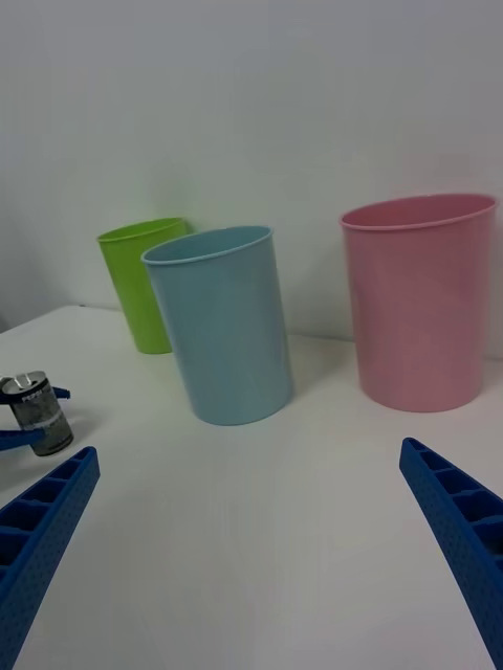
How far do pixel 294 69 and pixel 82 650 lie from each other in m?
0.61

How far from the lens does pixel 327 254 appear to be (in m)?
0.60

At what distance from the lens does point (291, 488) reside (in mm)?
409

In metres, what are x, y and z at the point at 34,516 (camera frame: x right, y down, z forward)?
(-0.060, 0.051, 0.115)

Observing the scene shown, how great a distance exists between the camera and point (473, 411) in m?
0.45

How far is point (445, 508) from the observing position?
0.367ft

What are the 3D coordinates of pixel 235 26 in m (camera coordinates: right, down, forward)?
(-0.015, -0.381, 0.497)

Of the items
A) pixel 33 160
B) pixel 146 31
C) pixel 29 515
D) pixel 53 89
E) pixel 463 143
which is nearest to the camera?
pixel 29 515

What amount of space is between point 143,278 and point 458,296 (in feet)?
1.55

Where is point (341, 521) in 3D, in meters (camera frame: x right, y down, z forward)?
(0.083, 0.163, 0.364)

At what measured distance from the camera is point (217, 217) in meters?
0.68

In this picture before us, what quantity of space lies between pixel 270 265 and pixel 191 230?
30.7 centimetres

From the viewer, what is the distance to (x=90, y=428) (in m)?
0.57

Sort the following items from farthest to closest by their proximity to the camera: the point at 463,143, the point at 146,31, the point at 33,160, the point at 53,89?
the point at 33,160, the point at 53,89, the point at 146,31, the point at 463,143

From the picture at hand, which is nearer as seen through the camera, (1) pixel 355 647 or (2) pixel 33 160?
(1) pixel 355 647

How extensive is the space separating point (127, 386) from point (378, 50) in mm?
557

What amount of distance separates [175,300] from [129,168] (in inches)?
16.49

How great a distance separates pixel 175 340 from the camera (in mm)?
484

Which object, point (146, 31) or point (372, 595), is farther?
point (146, 31)

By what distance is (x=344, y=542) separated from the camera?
1.135 feet

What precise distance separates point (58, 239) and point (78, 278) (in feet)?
0.34

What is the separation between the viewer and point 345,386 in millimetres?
546

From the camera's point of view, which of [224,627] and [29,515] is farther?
[224,627]
